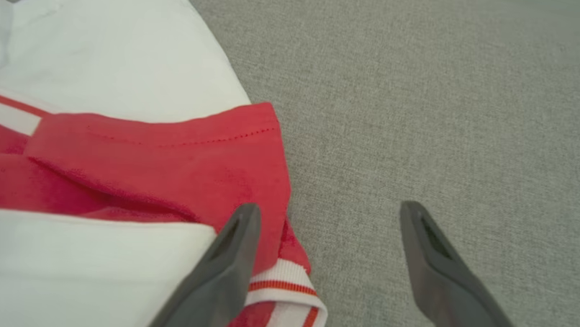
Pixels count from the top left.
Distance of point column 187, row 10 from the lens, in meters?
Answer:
Maybe 0.21 meters.
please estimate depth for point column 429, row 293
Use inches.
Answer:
3 inches.
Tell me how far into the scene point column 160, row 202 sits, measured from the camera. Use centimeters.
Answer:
Around 13 centimeters.
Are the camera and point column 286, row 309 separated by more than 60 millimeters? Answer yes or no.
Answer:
Yes
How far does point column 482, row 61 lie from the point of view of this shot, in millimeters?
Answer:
Depth: 236 millimeters.
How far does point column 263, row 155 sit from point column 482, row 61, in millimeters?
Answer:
I get 180 millimeters.
